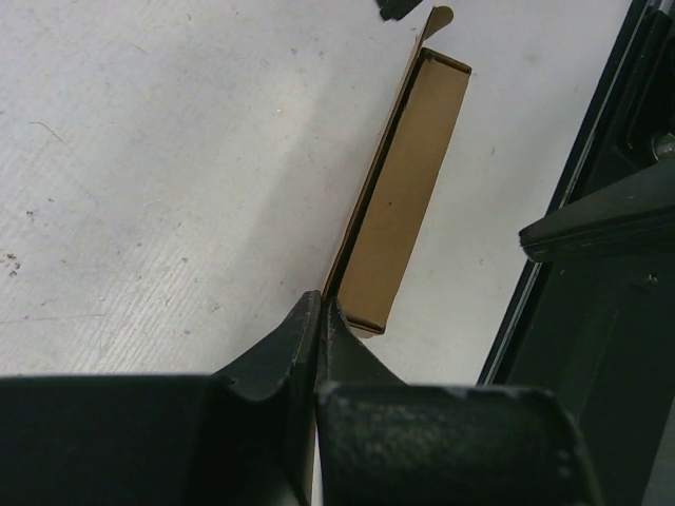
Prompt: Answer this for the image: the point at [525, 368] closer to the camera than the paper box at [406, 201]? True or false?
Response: False

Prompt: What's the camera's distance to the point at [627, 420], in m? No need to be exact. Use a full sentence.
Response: The point at [627, 420] appears at a camera distance of 0.29 metres.

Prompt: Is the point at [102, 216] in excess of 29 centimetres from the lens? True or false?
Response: False

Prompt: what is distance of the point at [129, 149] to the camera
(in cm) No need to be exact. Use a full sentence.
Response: The z-distance from the camera to the point at [129, 149] is 22 centimetres.

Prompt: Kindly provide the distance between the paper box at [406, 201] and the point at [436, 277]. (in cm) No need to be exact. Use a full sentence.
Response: From the paper box at [406, 201] to the point at [436, 277] it is 9 centimetres.

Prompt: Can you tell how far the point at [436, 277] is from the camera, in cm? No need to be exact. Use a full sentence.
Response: The distance from the camera to the point at [436, 277] is 26 centimetres.

